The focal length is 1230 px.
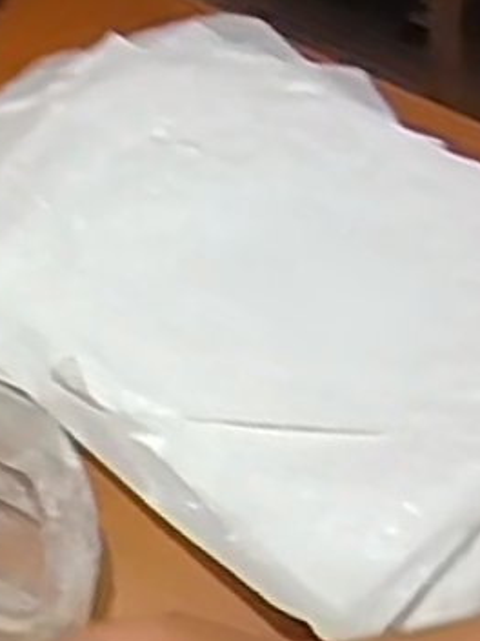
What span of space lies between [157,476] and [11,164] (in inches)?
11.31

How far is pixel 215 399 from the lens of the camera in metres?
0.738

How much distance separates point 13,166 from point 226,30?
0.209 metres

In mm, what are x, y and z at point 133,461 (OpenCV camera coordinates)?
(-61, 81, 714)

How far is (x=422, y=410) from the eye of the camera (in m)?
0.720

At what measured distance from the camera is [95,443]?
72.5 cm

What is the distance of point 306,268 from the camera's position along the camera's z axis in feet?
2.645

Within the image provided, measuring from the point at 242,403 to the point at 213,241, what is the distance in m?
0.135

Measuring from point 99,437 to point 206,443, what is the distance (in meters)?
0.063

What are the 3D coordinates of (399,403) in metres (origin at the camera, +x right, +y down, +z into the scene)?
(0.095, 0.049, 0.727)

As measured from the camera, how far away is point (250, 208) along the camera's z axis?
83.5 cm

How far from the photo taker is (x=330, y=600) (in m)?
0.640

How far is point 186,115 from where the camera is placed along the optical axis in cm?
88.7

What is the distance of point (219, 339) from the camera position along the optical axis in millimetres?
770

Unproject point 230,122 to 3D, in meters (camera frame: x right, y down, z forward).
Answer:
(-0.007, -0.140, 0.874)

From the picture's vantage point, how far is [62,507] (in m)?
0.663
